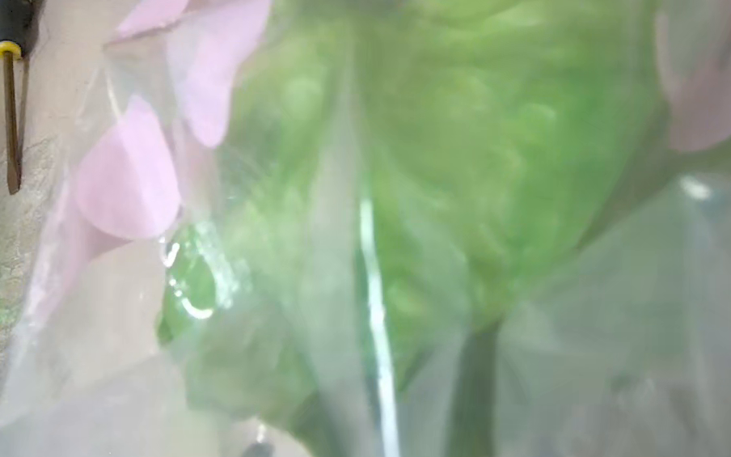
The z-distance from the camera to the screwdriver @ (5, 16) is 13 inches.
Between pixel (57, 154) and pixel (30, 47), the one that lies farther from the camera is pixel (30, 47).
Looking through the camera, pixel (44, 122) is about 12 inches away.
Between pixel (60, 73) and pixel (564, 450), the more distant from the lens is pixel (60, 73).
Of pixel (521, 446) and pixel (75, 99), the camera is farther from pixel (75, 99).
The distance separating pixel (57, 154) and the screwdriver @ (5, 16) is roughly 5 inches.
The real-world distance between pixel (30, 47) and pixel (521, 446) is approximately 14 inches.
